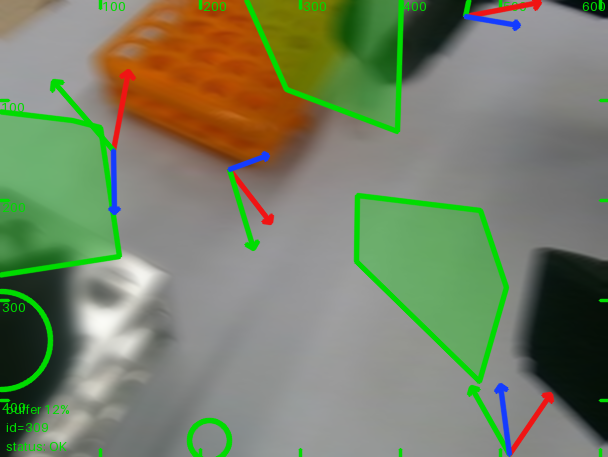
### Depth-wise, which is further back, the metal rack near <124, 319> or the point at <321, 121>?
the point at <321, 121>

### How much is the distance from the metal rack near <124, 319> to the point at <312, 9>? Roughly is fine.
27cm

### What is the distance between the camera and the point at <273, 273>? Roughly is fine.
28cm

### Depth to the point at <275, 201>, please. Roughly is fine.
31cm

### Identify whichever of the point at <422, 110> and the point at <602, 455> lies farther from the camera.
the point at <422, 110>

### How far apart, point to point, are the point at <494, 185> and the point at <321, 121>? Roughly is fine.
13cm

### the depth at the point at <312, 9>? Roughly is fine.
35cm

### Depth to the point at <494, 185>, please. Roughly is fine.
34cm

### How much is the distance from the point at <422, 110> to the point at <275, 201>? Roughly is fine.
15cm

